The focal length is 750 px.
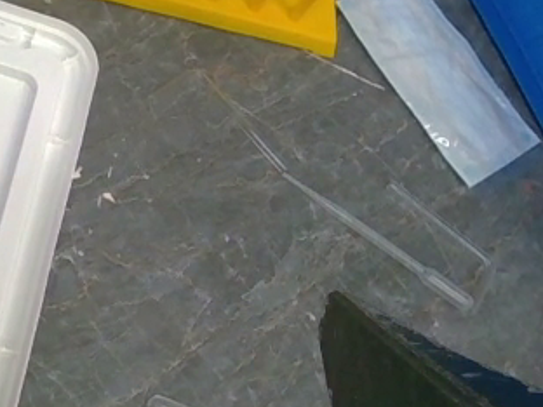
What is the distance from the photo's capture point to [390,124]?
0.585m

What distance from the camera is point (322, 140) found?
21.70 inches

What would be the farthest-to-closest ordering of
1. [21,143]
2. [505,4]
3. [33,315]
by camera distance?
[505,4]
[21,143]
[33,315]

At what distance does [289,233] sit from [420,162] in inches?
5.13

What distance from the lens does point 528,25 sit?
638 mm

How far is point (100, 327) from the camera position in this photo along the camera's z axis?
0.426 m

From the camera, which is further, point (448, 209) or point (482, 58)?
point (482, 58)

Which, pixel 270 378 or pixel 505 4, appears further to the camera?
pixel 505 4

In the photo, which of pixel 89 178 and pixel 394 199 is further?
pixel 394 199

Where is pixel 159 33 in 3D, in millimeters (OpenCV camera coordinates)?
(-80, -119, 525)

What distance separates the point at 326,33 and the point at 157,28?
0.418 feet

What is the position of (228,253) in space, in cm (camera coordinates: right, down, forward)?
(-2.9, 3.2, 48.2)

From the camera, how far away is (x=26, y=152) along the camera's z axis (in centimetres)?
43.7

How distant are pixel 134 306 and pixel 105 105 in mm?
136

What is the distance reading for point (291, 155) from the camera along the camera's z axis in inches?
21.03

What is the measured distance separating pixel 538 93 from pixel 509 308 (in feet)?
0.602

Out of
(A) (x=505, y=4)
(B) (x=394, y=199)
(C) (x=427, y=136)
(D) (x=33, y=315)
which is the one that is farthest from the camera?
(A) (x=505, y=4)

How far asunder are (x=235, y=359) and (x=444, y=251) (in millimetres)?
184

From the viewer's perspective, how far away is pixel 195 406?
17.07 inches

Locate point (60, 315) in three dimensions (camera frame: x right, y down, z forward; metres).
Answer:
(-0.121, 0.065, 0.418)

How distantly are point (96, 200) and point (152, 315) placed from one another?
0.259 ft

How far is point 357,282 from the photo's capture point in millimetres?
517

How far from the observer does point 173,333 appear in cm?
44.5
